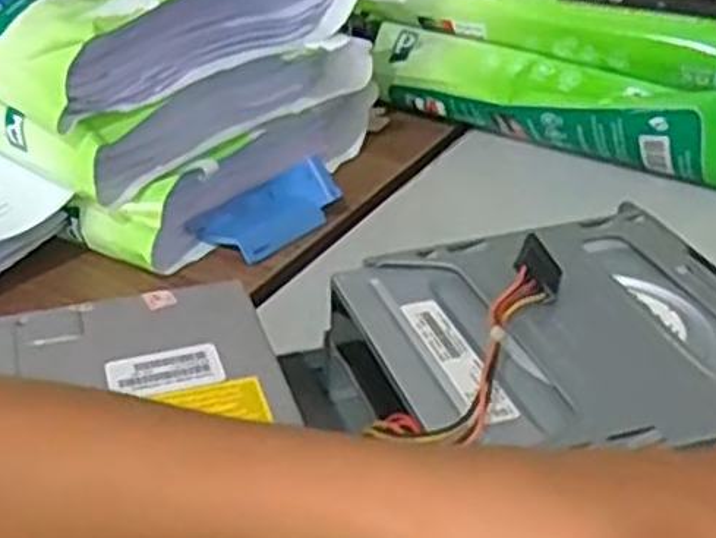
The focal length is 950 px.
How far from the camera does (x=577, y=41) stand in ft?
2.37

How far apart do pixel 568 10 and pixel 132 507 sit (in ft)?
1.93

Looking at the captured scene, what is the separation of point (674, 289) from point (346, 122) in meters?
0.36

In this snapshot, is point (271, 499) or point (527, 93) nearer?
point (271, 499)

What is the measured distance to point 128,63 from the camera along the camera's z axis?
0.56 metres

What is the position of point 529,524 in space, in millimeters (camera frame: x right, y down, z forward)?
(37, 55, 208)

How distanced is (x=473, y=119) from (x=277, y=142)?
6.44 inches

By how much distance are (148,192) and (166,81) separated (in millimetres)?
72

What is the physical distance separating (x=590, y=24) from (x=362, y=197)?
21.3 cm

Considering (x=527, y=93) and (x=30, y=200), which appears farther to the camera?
(x=527, y=93)

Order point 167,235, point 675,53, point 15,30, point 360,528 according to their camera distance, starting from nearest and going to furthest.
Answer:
point 360,528 → point 15,30 → point 167,235 → point 675,53

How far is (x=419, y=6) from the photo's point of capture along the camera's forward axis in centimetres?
77.8

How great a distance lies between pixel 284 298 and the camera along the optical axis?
57.8 cm

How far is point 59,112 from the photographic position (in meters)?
0.52

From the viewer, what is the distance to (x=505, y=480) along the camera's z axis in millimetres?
217

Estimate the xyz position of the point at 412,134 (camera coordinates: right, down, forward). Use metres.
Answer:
(0.045, -0.112, 0.793)

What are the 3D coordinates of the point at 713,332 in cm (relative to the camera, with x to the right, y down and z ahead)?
(14.7, 2.6, 40.4)

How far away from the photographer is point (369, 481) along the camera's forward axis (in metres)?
0.21

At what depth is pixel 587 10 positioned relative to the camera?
707 millimetres

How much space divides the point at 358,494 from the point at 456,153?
55.6cm

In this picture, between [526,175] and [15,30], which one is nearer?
[15,30]

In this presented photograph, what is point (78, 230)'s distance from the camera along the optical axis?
0.61 metres

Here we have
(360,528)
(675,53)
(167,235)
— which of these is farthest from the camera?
(675,53)
